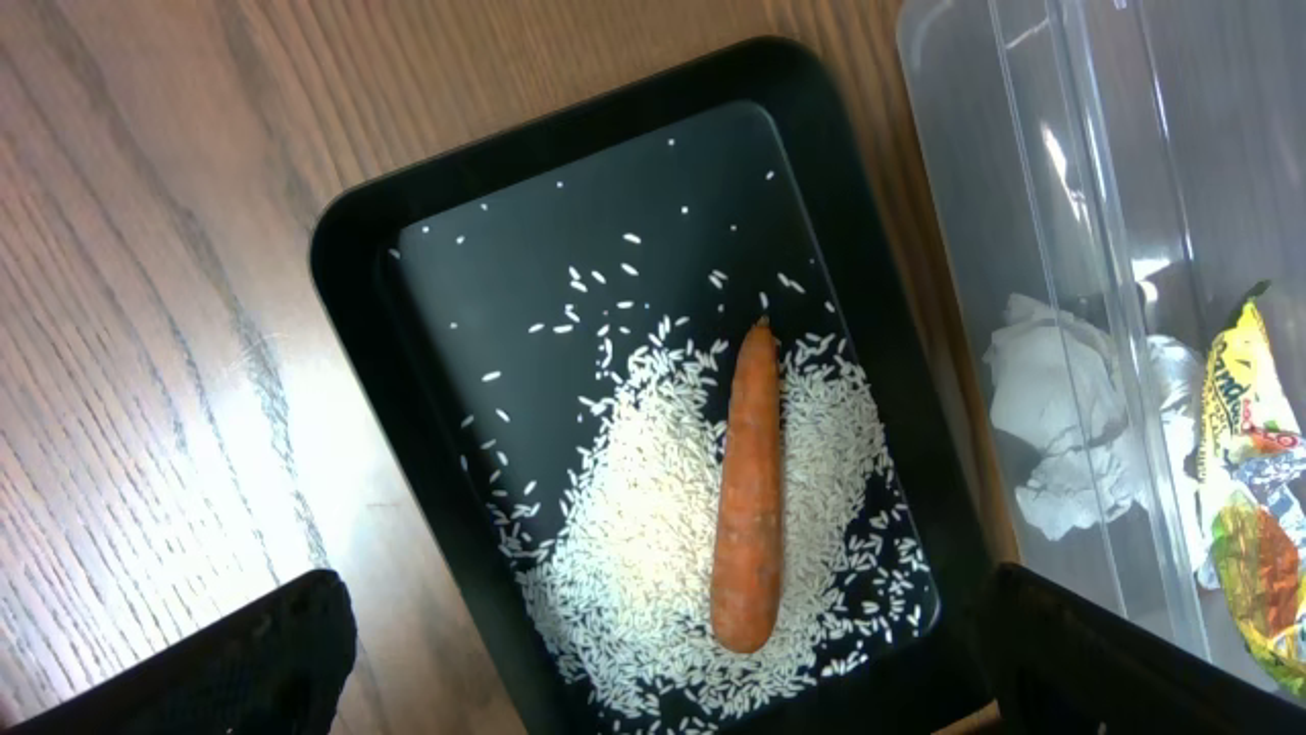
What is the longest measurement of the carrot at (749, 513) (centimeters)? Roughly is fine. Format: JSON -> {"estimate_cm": 13}
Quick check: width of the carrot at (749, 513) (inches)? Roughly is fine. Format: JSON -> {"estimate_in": 1}
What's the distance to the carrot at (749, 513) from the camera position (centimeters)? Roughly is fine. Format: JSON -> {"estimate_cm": 26}
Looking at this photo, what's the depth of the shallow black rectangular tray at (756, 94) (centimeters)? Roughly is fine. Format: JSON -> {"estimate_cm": 26}
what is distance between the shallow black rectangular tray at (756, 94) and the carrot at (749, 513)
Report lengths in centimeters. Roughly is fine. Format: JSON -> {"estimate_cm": 16}
